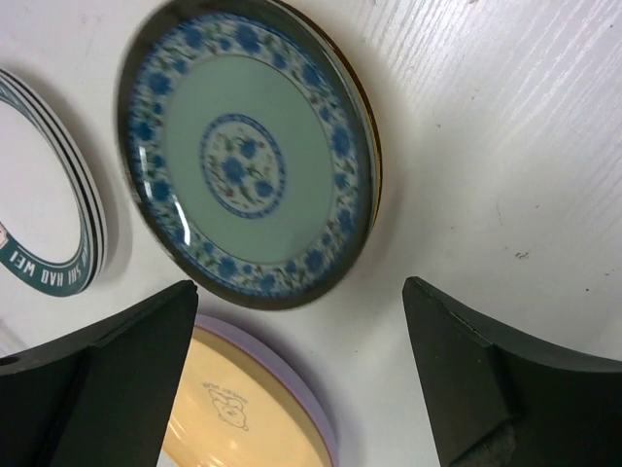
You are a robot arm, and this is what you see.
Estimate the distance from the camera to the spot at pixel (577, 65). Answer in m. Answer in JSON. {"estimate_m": 0.133}
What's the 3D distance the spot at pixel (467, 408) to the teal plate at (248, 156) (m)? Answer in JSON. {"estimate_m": 0.146}
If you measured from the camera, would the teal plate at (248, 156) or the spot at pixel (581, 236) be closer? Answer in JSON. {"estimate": "spot at pixel (581, 236)"}
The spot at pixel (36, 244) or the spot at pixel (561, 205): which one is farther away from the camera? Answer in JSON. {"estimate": "spot at pixel (36, 244)"}
